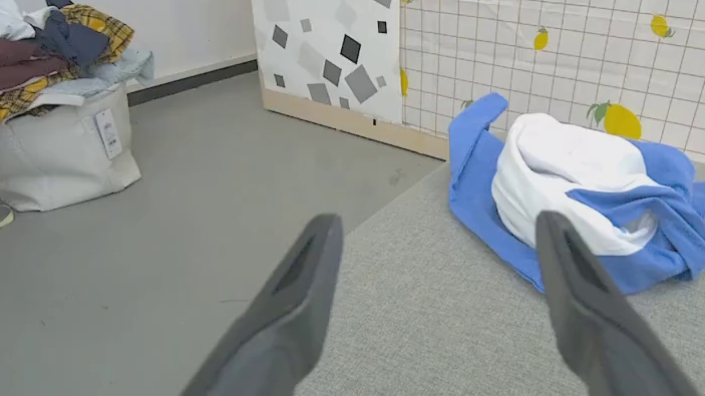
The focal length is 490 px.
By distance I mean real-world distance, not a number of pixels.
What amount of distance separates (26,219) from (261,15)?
805 millimetres

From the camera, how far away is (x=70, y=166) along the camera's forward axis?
1.202 m

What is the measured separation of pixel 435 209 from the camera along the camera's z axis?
0.454 m

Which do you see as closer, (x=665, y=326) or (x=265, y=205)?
(x=665, y=326)

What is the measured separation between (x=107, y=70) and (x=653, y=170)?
1209mm

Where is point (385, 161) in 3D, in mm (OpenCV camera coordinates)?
(92, -102, 1380)

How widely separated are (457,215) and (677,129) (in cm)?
78.1

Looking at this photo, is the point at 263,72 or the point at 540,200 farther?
the point at 263,72

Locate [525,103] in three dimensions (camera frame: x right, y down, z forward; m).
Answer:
(0.403, -0.222, 1.108)

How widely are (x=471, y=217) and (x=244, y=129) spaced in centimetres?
131.6

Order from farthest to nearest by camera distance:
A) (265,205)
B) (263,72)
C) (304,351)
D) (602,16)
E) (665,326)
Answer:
(263,72) → (265,205) → (602,16) → (665,326) → (304,351)

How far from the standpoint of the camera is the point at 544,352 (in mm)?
292

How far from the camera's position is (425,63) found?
48.72 inches

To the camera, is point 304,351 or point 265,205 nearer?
point 304,351

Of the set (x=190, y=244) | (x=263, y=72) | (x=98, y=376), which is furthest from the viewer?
(x=263, y=72)

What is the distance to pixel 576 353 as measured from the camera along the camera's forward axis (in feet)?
0.283

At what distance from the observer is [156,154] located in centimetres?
150.1

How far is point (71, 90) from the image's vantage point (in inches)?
43.86

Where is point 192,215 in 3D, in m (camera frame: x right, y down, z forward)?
(-0.369, 0.039, 1.207)

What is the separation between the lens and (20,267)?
1.078 metres

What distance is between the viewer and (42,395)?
2.610 feet

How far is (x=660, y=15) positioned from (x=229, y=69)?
1.590 m

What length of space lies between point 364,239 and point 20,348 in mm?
750
